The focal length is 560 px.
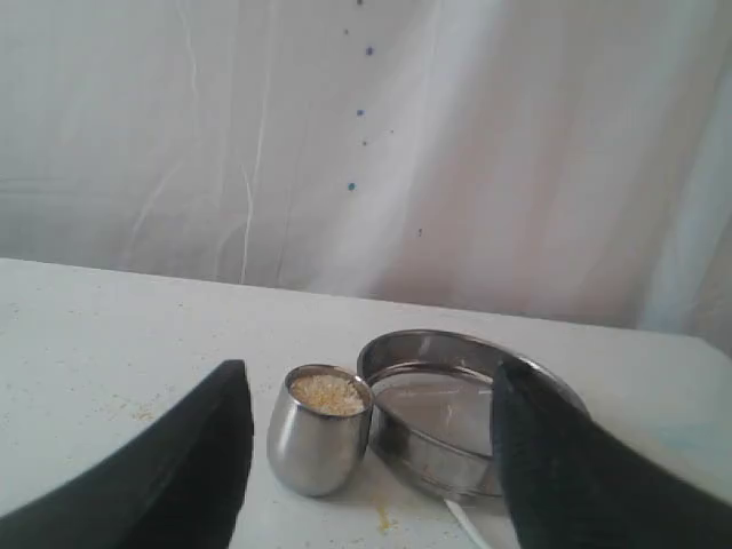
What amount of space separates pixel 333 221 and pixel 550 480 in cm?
70.4

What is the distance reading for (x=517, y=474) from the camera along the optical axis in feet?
0.343

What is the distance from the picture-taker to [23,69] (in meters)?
0.661

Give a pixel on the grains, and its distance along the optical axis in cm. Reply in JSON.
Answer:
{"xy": [328, 395], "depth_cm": 41.5}

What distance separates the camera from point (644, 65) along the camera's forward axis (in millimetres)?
792

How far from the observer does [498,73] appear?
0.758 meters

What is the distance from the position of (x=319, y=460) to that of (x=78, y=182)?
20.30 inches

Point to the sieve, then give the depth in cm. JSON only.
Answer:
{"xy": [446, 424], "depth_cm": 52.8}

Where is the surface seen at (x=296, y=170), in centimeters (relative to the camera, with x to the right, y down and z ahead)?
(-9.0, -10.6, 75.5)

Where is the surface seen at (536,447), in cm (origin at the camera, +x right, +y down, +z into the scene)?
(2.9, 3.3, 9.5)

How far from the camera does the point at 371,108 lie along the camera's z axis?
74.5 cm

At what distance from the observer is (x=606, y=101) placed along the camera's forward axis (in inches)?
31.44

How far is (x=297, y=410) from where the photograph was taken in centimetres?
38.1

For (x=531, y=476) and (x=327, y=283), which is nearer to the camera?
(x=531, y=476)

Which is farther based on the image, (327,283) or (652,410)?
(327,283)

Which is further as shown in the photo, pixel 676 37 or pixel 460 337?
pixel 676 37

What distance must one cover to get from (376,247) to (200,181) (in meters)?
0.258

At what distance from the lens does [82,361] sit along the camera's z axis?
48.6cm

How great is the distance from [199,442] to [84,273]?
2.046 feet

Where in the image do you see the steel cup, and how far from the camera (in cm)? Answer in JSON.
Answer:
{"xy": [318, 447], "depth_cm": 38.1}
